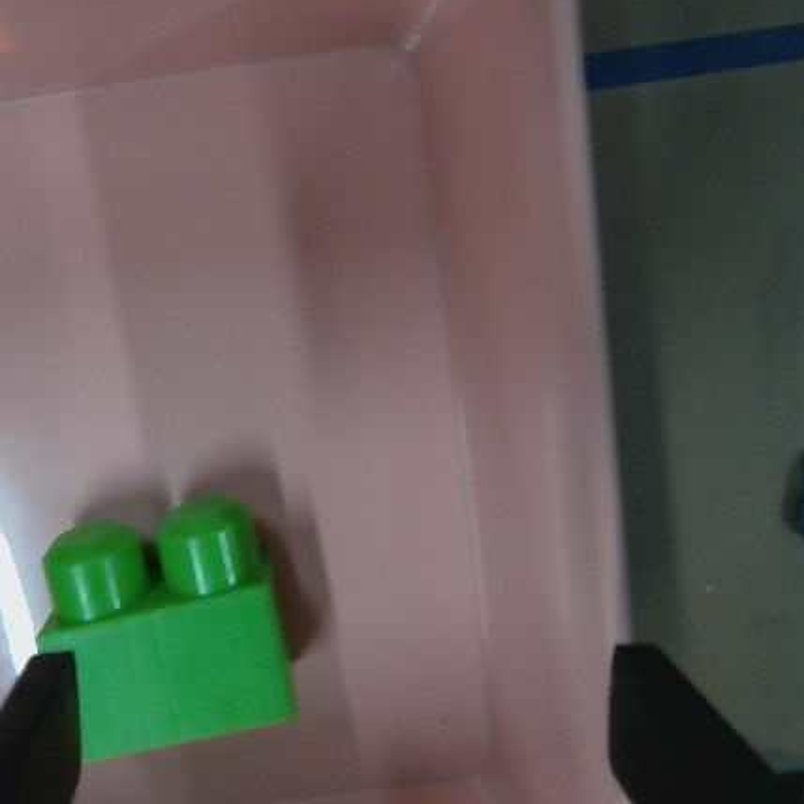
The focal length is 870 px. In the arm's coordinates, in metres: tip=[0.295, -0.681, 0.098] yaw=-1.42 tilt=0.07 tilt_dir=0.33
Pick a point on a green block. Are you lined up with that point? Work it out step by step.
Green block: at (177, 635)
Going straight down, the gripper lands at: (320, 533)
Offset right in the image ≈ -0.039 m
Offset up in the image ≈ -0.019 m
Image right, in the arm's axes = (cos(yaw), sin(yaw)) = (cos(-1.42), sin(-1.42)) = (0.150, -0.989)
Image up, in the arm's axes = (-sin(yaw), cos(yaw)) = (0.989, 0.150)
Move = offset right * image right + offset up * image up = -0.039 * (0.150, -0.989) + (-0.019) * (0.989, 0.150) = (-0.025, 0.036) m
Target = tip + move = (0.295, -0.681) + (-0.025, 0.036) = (0.270, -0.645) m
Distance to move = sqrt((-0.025)^2 + 0.036^2) = 0.044 m
Lined up (within 0.02 m)? 0.044 >= 0.02, so no
